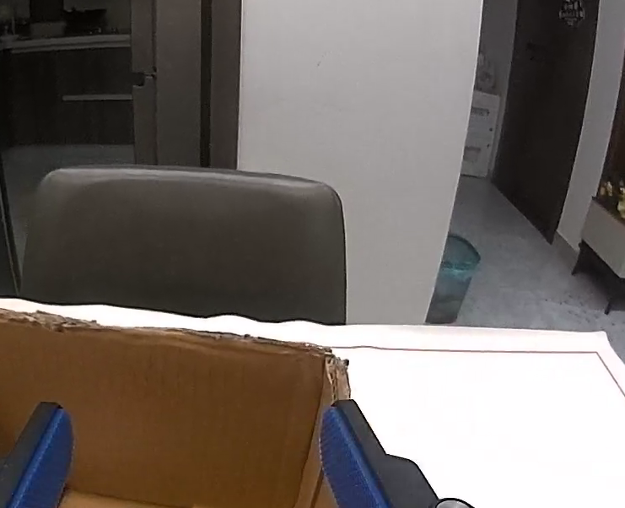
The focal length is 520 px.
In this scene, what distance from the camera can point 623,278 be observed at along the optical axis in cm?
202.8

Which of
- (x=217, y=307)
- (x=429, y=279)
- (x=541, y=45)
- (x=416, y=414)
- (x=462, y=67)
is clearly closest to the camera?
(x=416, y=414)

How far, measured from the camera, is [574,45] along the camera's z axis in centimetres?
245.5

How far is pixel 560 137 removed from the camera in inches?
104.36

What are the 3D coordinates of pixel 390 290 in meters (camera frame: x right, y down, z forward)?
(0.231, 0.104, 1.509)

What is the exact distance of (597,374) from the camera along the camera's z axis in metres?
0.51

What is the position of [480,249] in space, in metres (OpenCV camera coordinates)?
(0.848, -0.028, 2.522)

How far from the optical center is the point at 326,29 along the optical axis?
1.16 m

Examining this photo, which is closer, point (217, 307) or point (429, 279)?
point (217, 307)

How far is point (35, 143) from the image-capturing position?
304.1cm

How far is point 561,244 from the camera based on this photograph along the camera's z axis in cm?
261.4

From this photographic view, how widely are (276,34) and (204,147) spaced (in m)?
0.36

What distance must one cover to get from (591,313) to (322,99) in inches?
64.22

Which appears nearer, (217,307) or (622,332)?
(217,307)

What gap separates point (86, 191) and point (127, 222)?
0.201ft

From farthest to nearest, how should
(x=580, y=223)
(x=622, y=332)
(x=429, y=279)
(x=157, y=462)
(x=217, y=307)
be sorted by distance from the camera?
(x=580, y=223)
(x=622, y=332)
(x=429, y=279)
(x=217, y=307)
(x=157, y=462)

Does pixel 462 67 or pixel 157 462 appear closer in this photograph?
pixel 157 462

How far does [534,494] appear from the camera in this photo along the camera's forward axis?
0.36 m

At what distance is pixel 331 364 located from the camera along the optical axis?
0.795ft

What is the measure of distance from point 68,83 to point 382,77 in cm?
249.1

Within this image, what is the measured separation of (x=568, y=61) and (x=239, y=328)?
9.168ft

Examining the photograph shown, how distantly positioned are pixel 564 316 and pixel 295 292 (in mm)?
1870

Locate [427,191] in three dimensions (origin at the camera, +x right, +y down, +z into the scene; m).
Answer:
(0.312, -0.167, 1.373)
